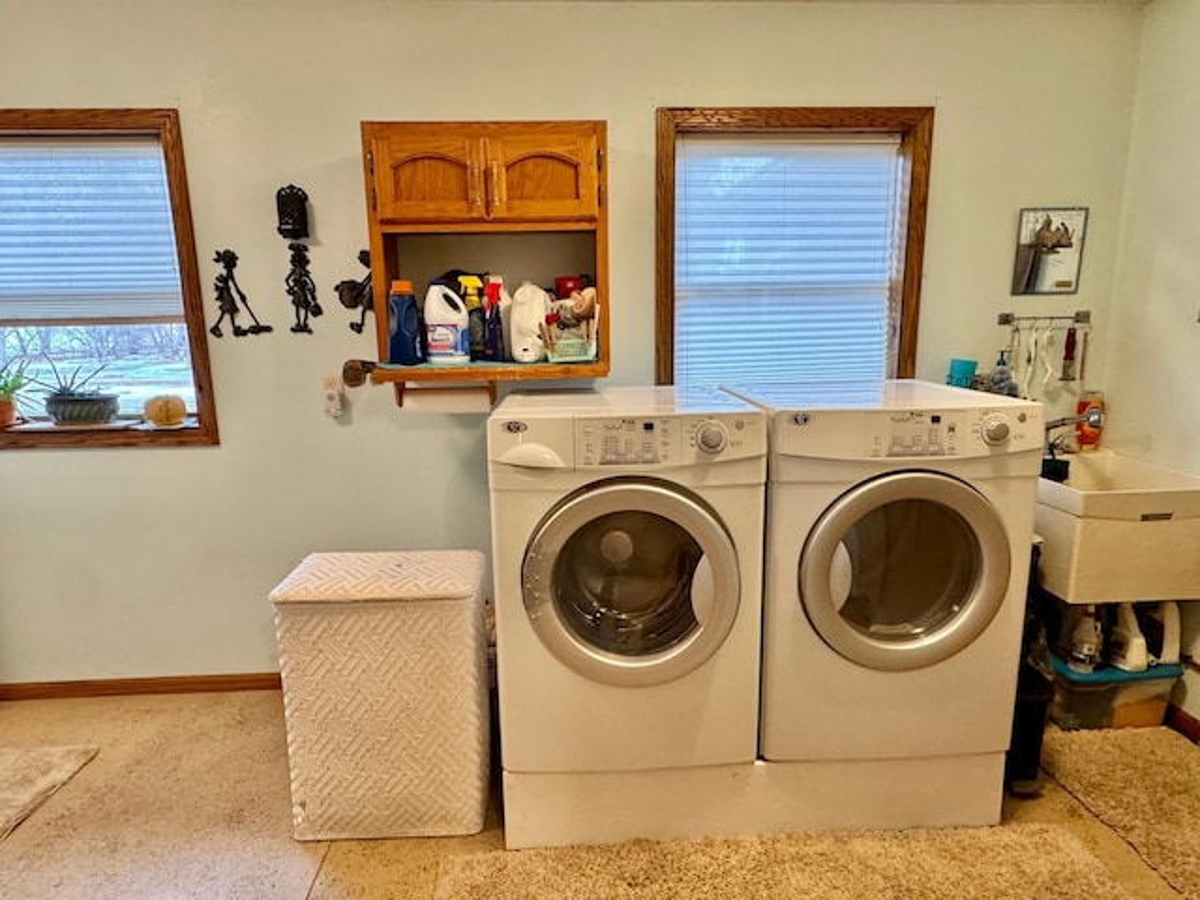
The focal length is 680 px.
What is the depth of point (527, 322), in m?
2.031
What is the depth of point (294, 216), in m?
2.160
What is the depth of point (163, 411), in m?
2.332
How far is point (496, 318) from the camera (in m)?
2.078
